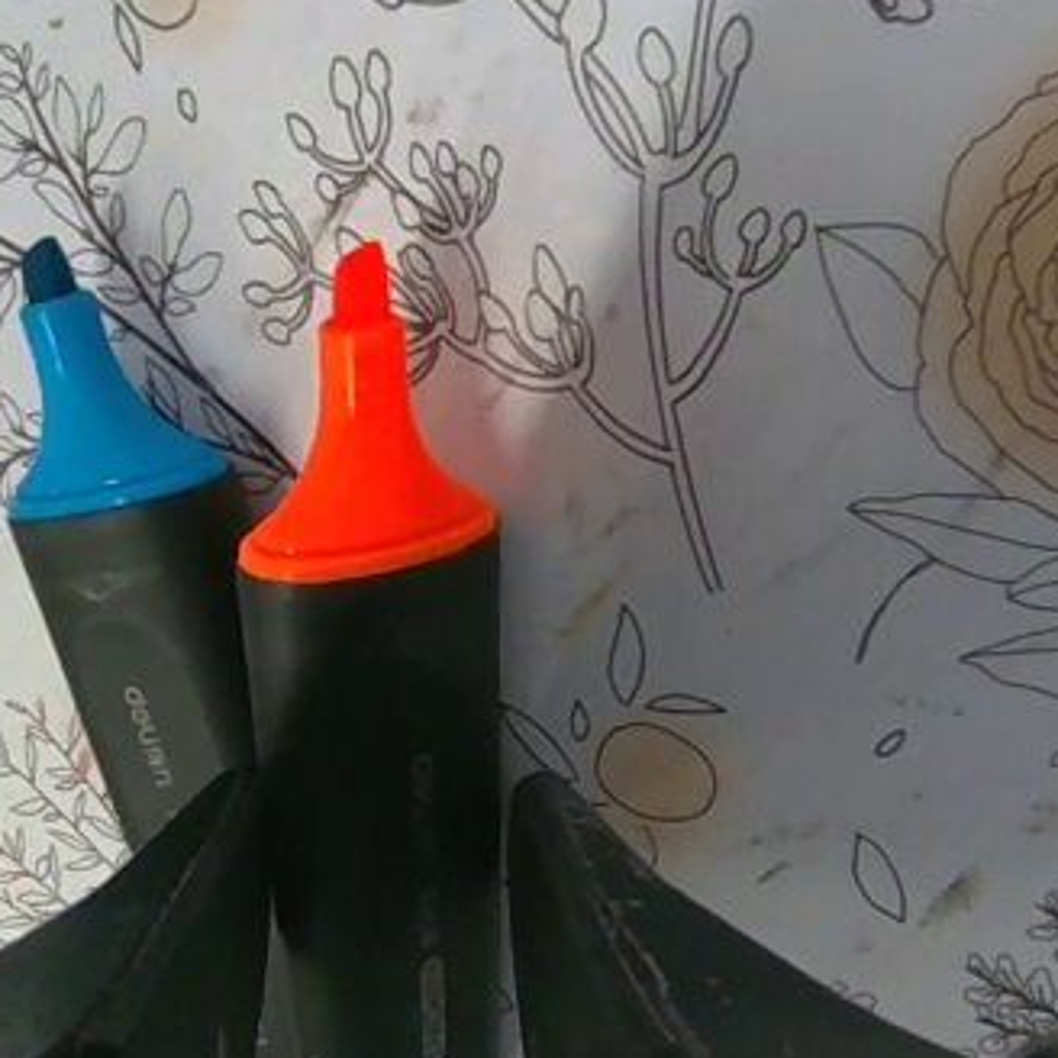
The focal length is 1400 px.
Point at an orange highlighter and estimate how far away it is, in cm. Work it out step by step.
Position in the image: (366, 562)
Edge pixels: (256, 716), (498, 716)
Apparent size = 498 - 256 = 242 px
Physical size ≈ 2.4 cm
Depth = focal length · physical size / apparent size = 1400 · 2.4 / 242 = 13.9 cm
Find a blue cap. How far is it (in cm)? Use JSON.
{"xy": [120, 459], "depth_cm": 14.2}
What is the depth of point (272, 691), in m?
0.135
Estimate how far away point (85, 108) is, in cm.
14.5
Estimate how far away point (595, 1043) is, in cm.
8.6
